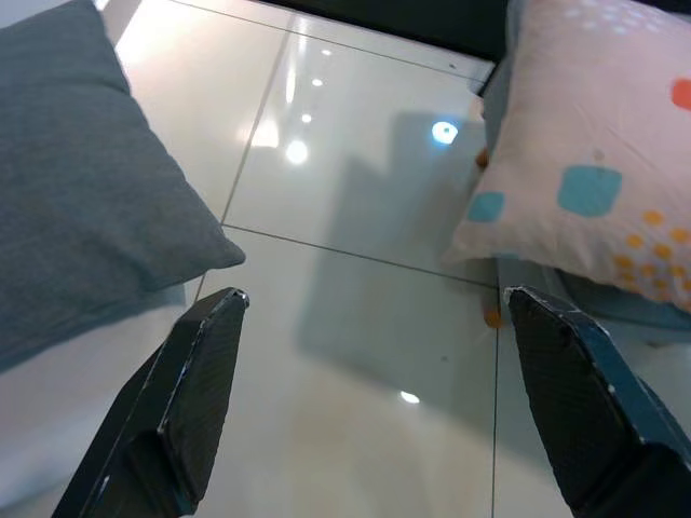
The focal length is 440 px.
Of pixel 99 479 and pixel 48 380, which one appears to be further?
pixel 48 380

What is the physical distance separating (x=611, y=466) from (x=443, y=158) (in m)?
0.929

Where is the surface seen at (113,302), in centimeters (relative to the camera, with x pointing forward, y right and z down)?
(33.0, -17.5, 3.3)

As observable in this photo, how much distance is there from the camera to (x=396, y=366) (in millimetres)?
801

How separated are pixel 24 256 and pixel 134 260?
0.067 metres

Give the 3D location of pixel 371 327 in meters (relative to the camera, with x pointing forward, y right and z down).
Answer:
(0.816, 0.046, 0.127)

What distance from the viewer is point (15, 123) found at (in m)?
0.296

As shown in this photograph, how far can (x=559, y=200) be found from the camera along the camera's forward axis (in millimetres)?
465

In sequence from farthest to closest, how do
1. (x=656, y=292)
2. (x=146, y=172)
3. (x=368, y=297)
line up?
(x=368, y=297) > (x=656, y=292) > (x=146, y=172)

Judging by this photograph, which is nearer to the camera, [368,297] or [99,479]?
[99,479]

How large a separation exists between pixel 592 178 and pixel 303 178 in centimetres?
56.2

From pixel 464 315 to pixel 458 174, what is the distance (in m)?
0.306

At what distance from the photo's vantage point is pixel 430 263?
2.809 feet

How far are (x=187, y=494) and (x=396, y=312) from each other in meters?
0.760

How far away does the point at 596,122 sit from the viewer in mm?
483

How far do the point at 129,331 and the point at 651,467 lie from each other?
37.6cm

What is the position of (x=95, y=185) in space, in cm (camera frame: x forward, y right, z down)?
(30.1, -17.2, -5.1)

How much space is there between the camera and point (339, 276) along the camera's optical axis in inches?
32.95

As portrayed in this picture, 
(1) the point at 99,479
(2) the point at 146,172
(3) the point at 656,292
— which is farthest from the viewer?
(3) the point at 656,292

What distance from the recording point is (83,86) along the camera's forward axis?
314mm

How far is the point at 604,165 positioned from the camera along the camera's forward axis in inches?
18.11

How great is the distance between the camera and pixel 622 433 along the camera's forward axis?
68 mm

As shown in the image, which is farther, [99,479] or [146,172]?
[146,172]
